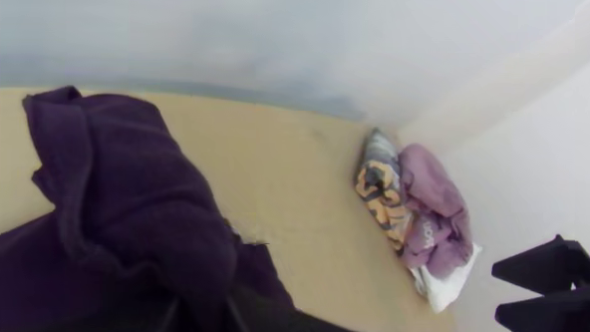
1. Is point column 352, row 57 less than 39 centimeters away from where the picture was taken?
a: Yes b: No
b: No
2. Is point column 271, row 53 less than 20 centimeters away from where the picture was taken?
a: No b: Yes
a: No
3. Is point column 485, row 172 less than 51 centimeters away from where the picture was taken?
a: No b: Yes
a: No
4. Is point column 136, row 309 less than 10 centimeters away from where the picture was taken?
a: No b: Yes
b: Yes
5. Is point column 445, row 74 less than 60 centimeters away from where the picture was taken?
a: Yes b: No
b: No
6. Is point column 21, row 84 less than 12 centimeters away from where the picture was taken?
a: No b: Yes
a: No
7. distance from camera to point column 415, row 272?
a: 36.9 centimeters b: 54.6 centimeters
b: 54.6 centimeters
